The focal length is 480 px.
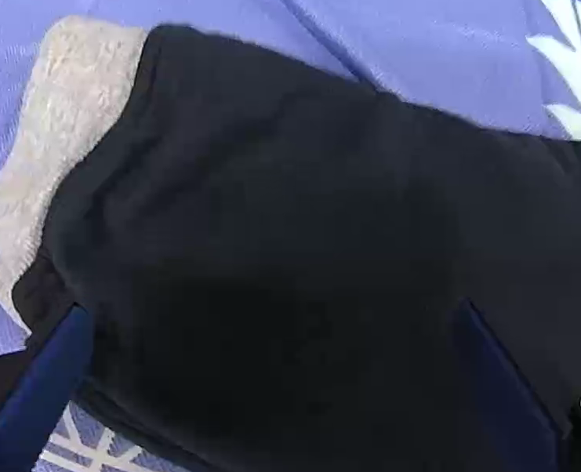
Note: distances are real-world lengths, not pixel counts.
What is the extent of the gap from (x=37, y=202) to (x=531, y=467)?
0.471ft

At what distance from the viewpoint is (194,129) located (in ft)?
0.47

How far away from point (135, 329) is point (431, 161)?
11.1 centimetres

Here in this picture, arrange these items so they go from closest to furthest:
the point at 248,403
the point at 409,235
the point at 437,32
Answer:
the point at 248,403 < the point at 409,235 < the point at 437,32

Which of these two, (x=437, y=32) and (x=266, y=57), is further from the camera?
(x=437, y=32)

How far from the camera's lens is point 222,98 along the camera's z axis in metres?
0.15

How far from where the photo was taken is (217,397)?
5.01 inches

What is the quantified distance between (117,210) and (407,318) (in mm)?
91

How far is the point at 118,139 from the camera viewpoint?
138 millimetres

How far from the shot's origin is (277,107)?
15.5 cm

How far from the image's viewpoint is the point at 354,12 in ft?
0.75

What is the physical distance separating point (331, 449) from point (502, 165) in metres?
0.12

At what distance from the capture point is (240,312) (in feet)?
0.44

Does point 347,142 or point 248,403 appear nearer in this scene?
point 248,403

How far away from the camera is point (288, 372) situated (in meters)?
0.13

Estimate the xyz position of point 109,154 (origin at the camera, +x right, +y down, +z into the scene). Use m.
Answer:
(-0.054, -0.024, 0.136)

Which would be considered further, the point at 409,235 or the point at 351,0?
the point at 351,0

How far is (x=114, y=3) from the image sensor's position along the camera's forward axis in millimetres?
221

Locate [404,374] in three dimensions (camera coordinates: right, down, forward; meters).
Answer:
(0.033, 0.041, 0.135)

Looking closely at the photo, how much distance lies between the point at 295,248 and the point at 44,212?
0.08 meters

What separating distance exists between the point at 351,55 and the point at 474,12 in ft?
0.30

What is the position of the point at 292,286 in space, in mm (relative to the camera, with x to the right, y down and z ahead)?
(1, 15, 139)

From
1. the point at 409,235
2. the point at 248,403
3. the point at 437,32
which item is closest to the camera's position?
the point at 248,403
